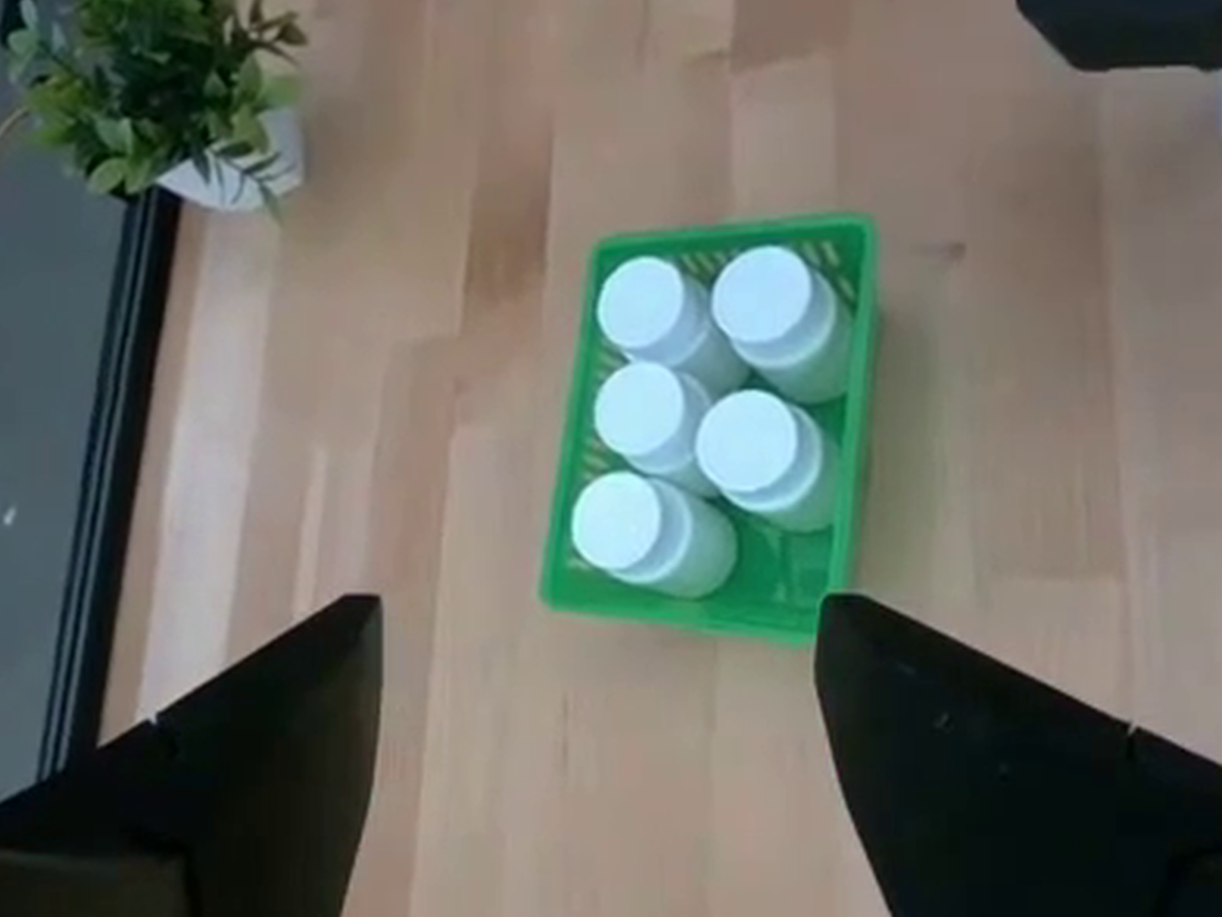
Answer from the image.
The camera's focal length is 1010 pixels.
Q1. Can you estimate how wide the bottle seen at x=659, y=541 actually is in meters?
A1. 0.038

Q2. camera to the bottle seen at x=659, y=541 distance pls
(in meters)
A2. 0.358

